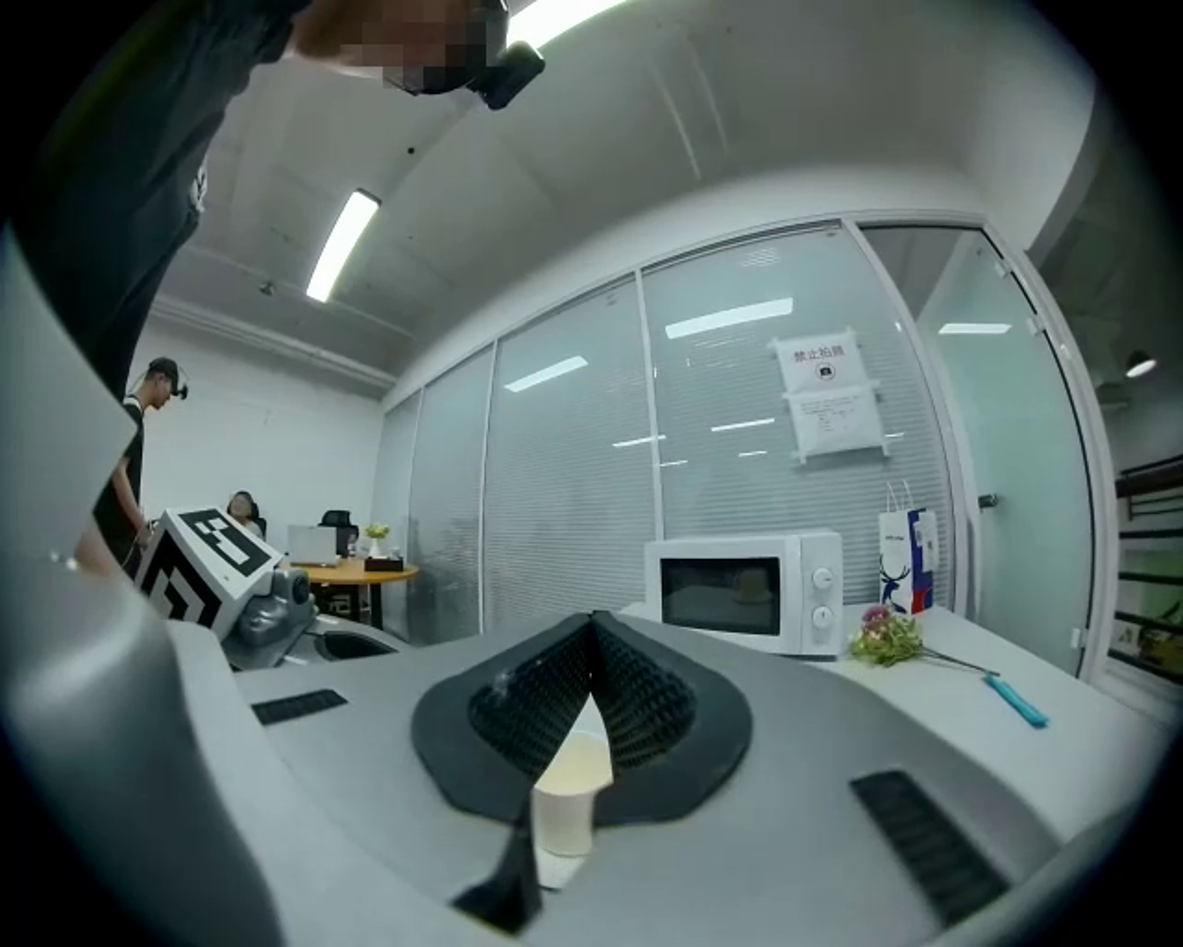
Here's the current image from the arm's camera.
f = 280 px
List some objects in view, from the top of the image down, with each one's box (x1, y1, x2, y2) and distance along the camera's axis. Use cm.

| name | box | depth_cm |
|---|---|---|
| white paper sign | [773, 329, 871, 396] | 81.4 |
| black office chair | [320, 510, 360, 557] | 211.6 |
| white microwave oven | [645, 531, 843, 658] | 46.5 |
| wooden desk | [296, 559, 420, 629] | 136.2 |

